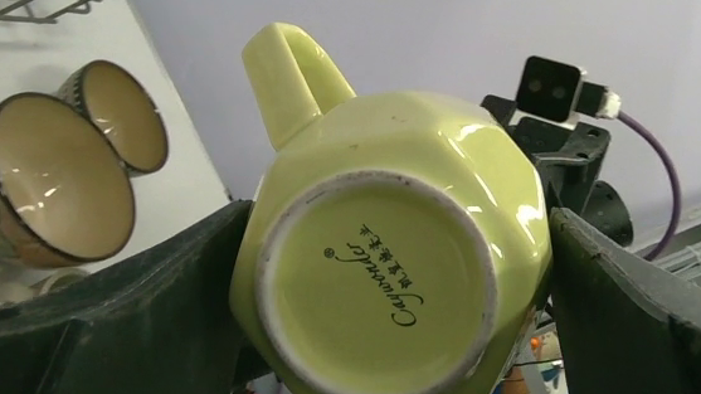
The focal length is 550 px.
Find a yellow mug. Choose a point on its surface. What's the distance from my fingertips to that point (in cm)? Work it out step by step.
Where the fingertips would meet: pixel (403, 214), depth ~ 14.9 cm
Yellow mug: pixel (393, 259), depth ~ 10.5 cm
Ahead = object depth - fingertip depth = 10.5 - 14.9 = -4.4 cm
Right of the fingertips ~ 0.0 cm
Down from the fingertips ~ 0.4 cm
Total distance = sqrt(ahead**2 + right**2 + down**2) = sqrt((-4.4)**2 + 0.0**2 + 0.4**2) = 4.4 cm
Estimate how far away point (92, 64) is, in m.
0.478
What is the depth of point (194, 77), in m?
0.799
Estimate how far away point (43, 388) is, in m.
0.061
